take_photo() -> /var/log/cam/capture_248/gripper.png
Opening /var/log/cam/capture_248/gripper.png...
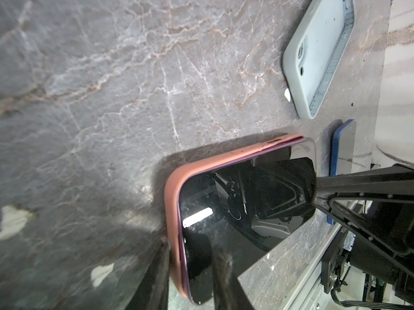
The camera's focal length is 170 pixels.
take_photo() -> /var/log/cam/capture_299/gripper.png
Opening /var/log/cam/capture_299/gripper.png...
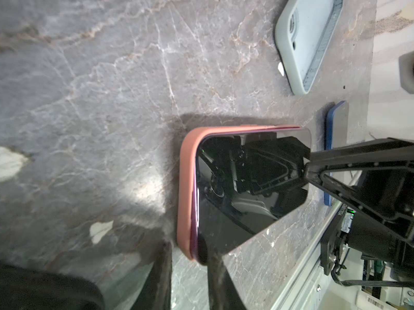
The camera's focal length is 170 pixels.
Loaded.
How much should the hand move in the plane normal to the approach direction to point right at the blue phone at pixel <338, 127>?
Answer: 216 mm to the right, 8 mm up
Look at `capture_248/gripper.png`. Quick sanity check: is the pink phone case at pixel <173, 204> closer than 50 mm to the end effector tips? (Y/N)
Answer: Y
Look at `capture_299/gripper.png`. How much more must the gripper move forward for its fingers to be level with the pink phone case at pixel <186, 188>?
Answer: Roughly 12 mm
